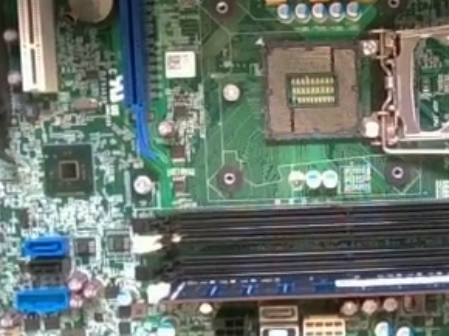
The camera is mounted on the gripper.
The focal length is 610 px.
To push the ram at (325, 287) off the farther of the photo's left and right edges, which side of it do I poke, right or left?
right
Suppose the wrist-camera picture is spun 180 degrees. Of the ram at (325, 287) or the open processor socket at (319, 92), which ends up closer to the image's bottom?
the open processor socket
